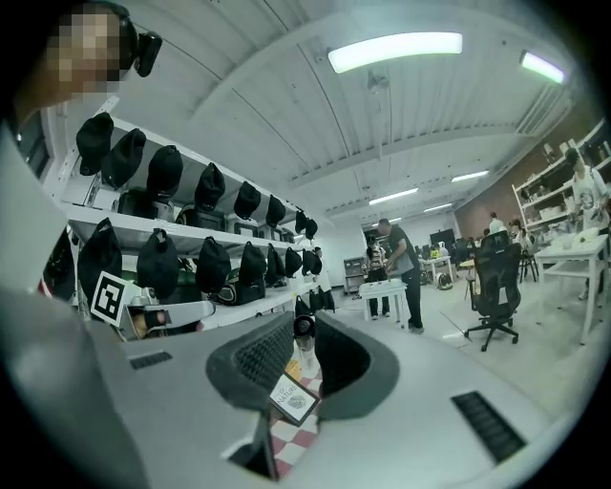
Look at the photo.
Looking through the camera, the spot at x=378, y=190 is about 3.45m away.
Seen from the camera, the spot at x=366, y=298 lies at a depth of 1.68m.
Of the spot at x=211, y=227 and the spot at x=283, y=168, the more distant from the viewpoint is the spot at x=283, y=168.
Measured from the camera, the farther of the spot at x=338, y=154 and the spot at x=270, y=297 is the spot at x=338, y=154.
